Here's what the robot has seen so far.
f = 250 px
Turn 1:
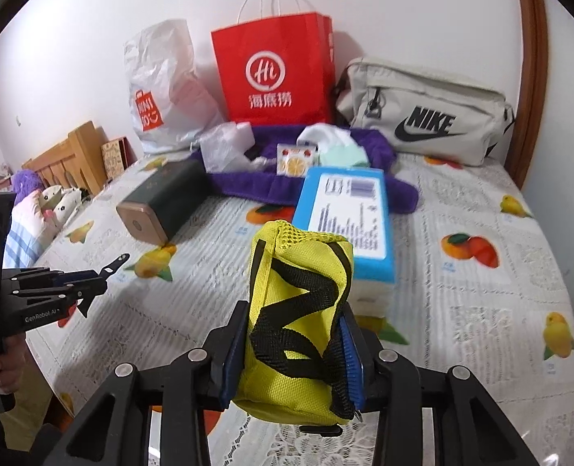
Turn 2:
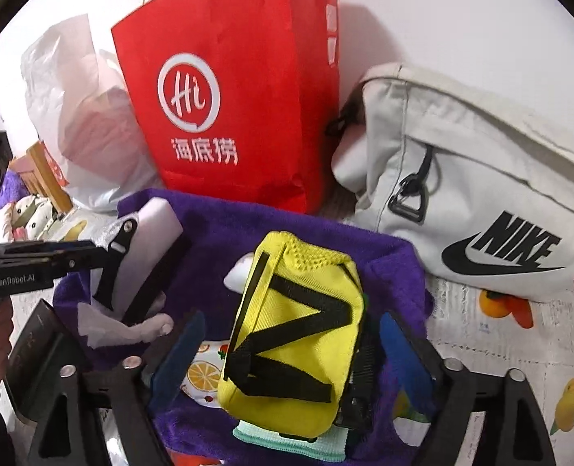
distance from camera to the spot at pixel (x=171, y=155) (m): 0.28
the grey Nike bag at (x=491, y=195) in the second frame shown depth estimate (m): 0.14
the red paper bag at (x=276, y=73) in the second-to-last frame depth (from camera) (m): 0.42
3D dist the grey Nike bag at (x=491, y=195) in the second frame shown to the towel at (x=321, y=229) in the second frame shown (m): 0.15
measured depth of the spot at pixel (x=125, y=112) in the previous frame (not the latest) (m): 0.71
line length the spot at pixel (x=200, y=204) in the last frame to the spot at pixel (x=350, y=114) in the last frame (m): 0.20
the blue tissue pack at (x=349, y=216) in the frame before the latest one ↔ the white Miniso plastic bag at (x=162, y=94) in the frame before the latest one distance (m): 0.48
